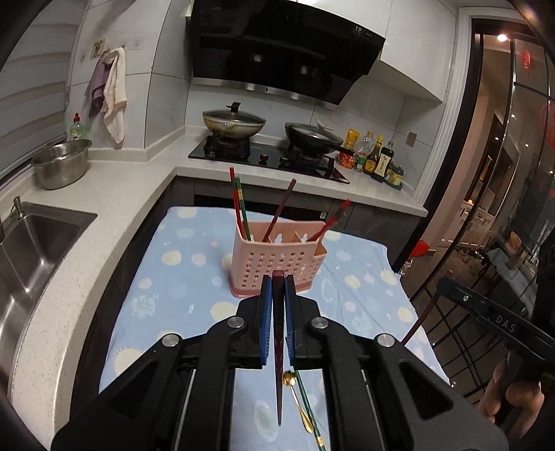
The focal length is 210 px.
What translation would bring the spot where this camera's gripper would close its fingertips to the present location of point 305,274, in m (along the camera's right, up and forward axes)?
(0.059, -0.071, 0.311)

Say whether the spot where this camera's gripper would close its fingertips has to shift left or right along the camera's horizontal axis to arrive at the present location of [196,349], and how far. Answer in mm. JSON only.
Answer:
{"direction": "left", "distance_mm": 29}

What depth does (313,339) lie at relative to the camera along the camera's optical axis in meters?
0.072

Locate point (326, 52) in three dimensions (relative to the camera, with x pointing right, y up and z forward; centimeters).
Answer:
(22.9, 80.8, 74.2)

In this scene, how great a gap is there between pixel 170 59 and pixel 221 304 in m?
0.955

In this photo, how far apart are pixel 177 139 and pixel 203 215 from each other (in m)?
0.722

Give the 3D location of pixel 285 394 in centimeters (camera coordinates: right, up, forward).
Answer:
(1.2, -27.0, 26.0)

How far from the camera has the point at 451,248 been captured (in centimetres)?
86.7

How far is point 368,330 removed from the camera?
0.397m

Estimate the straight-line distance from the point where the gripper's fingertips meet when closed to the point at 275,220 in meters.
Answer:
0.263

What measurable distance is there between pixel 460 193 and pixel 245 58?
2458mm

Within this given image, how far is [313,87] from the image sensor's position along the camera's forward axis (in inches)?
40.80

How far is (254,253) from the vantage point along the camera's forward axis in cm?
35.0

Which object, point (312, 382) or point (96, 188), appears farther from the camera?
point (96, 188)

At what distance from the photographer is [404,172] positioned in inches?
48.66

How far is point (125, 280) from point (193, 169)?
1.592 feet

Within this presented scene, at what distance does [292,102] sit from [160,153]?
0.837m

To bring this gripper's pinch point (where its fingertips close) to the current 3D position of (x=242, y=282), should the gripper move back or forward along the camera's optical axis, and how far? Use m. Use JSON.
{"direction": "forward", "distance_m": 0.259}

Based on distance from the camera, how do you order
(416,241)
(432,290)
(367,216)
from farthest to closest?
(432,290) → (416,241) → (367,216)

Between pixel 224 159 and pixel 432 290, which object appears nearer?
pixel 224 159

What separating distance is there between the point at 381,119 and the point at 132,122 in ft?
4.954

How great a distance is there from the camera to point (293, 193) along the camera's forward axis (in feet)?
2.901

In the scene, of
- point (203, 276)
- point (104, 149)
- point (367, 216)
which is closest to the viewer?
point (203, 276)

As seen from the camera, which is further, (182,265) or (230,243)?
(230,243)

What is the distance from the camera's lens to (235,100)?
1121mm

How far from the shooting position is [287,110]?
1.198m

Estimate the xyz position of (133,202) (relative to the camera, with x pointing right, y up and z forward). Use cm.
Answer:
(-38.7, 6.0, 47.5)
